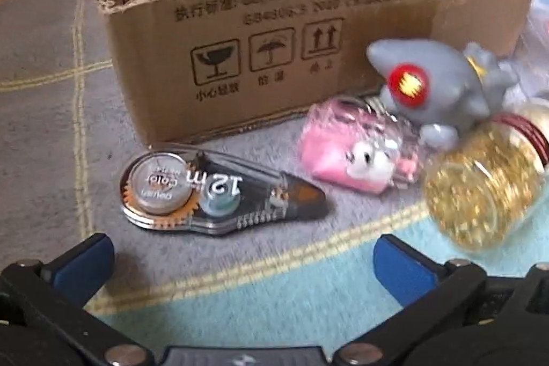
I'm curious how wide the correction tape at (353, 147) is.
approx. 34 mm
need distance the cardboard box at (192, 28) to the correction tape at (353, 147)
approx. 77 mm
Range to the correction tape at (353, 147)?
approx. 154 mm
